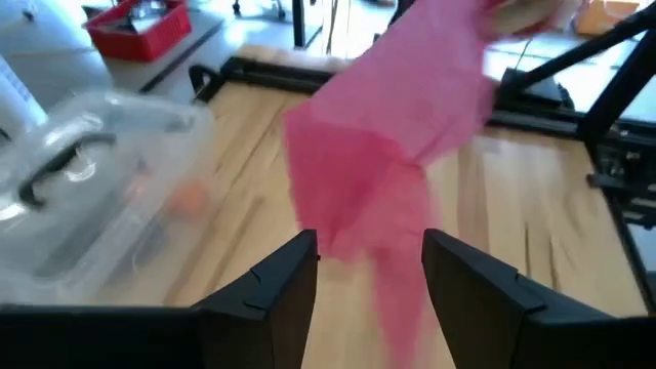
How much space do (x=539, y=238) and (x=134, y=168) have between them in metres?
0.540

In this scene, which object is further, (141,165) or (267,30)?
(267,30)

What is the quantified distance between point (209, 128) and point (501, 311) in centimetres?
39.2

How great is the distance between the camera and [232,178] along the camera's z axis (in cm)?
54.4

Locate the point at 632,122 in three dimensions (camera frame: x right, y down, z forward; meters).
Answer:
(0.558, -0.121, 0.606)

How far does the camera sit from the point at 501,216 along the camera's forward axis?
1.637 feet

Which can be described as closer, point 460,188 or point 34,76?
point 460,188

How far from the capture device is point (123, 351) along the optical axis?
3.6 centimetres

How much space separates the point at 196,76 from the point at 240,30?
2.144 meters

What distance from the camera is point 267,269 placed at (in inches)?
2.97

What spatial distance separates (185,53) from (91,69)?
61.3 centimetres

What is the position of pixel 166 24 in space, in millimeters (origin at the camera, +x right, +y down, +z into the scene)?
(-1151, -1148, 2303)

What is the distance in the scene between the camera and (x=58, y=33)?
255.0 cm

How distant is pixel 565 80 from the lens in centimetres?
70.6

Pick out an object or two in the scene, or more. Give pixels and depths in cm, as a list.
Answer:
- black handle (64, 159): 36.2 cm

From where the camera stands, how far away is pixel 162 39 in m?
2.295

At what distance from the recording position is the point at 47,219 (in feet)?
1.044
